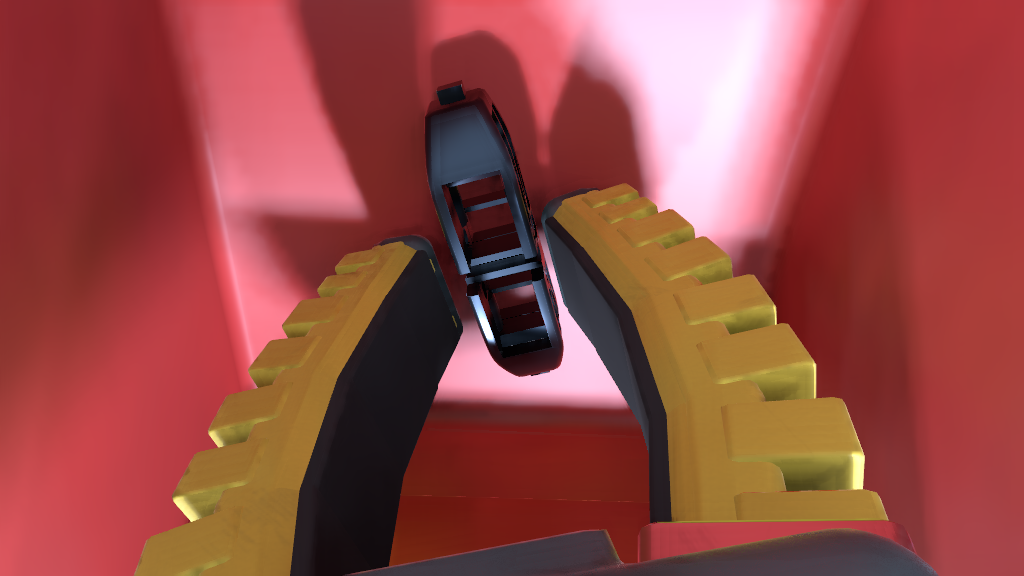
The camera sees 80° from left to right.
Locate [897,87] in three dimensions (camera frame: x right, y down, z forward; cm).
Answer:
(7.0, -3.6, 11.1)

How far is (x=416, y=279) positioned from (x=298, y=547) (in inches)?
2.50

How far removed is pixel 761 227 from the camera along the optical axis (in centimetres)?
15.1

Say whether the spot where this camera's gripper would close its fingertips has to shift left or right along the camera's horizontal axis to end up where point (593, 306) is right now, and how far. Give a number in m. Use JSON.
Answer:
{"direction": "right", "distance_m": 0.018}

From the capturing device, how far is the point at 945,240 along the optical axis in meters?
0.099

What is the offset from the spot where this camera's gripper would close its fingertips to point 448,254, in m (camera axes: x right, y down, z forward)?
(-0.013, -0.006, 0.012)

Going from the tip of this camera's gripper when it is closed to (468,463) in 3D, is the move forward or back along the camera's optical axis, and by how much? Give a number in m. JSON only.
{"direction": "forward", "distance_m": 0.027}

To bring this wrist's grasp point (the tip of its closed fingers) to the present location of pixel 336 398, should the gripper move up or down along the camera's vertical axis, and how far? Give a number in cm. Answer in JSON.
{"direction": "down", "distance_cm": 2.0}

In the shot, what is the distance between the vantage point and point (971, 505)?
0.092 metres

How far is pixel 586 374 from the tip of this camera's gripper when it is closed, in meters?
0.050

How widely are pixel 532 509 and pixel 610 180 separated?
0.084 metres

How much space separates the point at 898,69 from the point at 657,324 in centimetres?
7.0

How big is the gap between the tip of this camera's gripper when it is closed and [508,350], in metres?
0.020

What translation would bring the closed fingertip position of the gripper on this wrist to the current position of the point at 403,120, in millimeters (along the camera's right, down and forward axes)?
(-21, -34, -6)

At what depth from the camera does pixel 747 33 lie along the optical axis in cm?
12.6

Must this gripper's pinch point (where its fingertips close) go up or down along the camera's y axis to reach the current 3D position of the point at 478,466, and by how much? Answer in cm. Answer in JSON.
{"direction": "down", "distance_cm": 5.1}

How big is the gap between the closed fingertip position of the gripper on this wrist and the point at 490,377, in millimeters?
44

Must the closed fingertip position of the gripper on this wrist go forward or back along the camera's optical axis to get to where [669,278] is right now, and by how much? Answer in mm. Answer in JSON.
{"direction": "back", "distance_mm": 44}

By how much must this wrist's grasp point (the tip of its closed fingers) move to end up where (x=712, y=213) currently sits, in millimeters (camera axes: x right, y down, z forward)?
(51, -16, 8)

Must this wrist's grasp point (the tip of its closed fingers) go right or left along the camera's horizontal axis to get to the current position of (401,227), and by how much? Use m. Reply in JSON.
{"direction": "left", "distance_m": 0.024}
